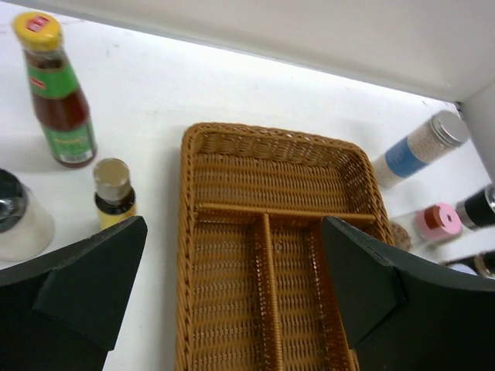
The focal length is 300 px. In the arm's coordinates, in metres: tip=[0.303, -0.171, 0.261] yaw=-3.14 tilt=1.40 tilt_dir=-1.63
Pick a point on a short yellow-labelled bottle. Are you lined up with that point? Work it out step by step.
Short yellow-labelled bottle: at (114, 195)
Where the gripper would land if lowered straight down: (176, 292)
Offset right in the picture: about -0.070 m
Offset up in the picture: about 0.060 m
Picture right, in the arm's axes = (cos(yaw), sin(yaw)) = (cos(-3.14), sin(-3.14)) = (-1.000, -0.002)
Picture up, in the arm's axes = (-sin(yaw), cos(yaw)) = (0.002, -1.000)
Move = offset right * picture right + offset up * picture up = -0.070 * (-1.000, -0.002) + 0.060 * (0.002, -1.000) = (0.070, -0.060) m
New position = tip + move = (0.303, -0.171) + (0.070, -0.060) = (0.373, -0.231) m
Distance to move = sqrt(0.070^2 + (-0.060)^2) = 0.092 m
Lined up (within 0.02 m)? 0.092 >= 0.02, so no
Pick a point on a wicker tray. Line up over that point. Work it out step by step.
Wicker tray: at (258, 309)
Where the gripper would land if lowered straight down: (176, 292)
Offset right in the picture: about 0.108 m
Offset up in the picture: about -0.006 m
Picture right, in the arm's axes = (cos(yaw), sin(yaw)) = (cos(-3.14), sin(-3.14)) = (-1.000, -0.002)
Picture up, in the arm's axes = (-sin(yaw), cos(yaw)) = (0.002, -1.000)
Move = offset right * picture right + offset up * picture up = 0.108 * (-1.000, -0.002) + (-0.006) * (0.002, -1.000) = (-0.108, 0.006) m
New position = tip + move = (0.303, -0.171) + (-0.108, 0.006) = (0.195, -0.165) m
Distance to move = sqrt((-0.108)^2 + 0.006^2) = 0.108 m
Lined up to begin with (within 0.02 m)? 0.108 >= 0.02, so no
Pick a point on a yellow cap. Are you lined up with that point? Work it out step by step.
Yellow cap: at (39, 31)
Where the gripper would land if lowered straight down: (176, 292)
Offset right in the picture: about -0.145 m
Offset up in the picture: about 0.165 m
Picture right, in the arm's axes = (cos(yaw), sin(yaw)) = (cos(-3.14), sin(-3.14)) = (-1.000, -0.002)
Picture up, in the arm's axes = (-sin(yaw), cos(yaw)) = (0.002, -1.000)
Move = offset right * picture right + offset up * picture up = -0.145 * (-1.000, -0.002) + 0.165 * (0.002, -1.000) = (0.145, -0.165) m
New position = tip + move = (0.303, -0.171) + (0.145, -0.165) = (0.448, -0.336) m
Distance to move = sqrt(0.145^2 + (-0.165)^2) = 0.220 m
Lined up (within 0.02 m)? 0.220 >= 0.02, so no
